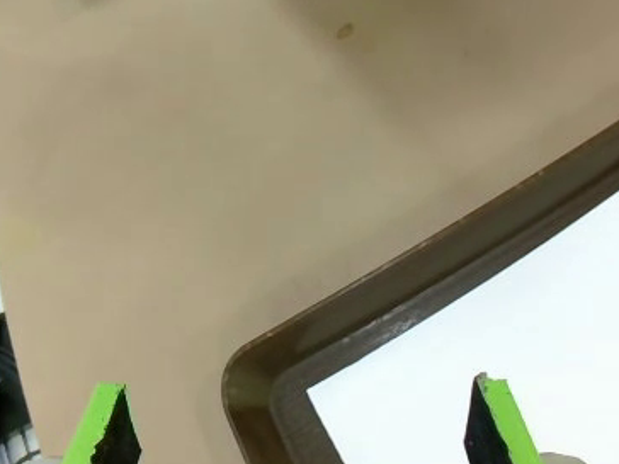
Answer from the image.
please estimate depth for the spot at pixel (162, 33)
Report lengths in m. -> About 0.526 meters from the camera.
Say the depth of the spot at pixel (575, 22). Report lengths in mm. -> It's about 407 millimeters away.
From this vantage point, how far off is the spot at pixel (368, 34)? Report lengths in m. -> The depth is 0.457 meters.
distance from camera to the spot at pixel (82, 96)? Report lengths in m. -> About 0.530 meters.
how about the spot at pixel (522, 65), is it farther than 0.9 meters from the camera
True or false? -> False.
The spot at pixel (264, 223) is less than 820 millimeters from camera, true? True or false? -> True.
